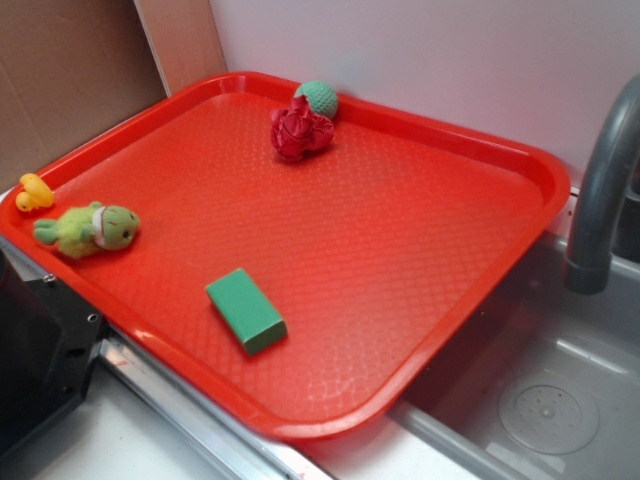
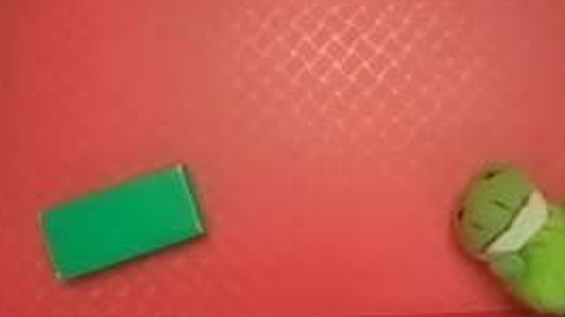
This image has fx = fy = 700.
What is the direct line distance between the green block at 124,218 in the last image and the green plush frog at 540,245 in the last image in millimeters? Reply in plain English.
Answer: About 163 millimeters apart.
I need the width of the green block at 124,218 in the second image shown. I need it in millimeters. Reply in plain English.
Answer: Around 30 millimeters across.
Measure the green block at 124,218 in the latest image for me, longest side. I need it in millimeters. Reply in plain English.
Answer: Probably 63 millimeters.
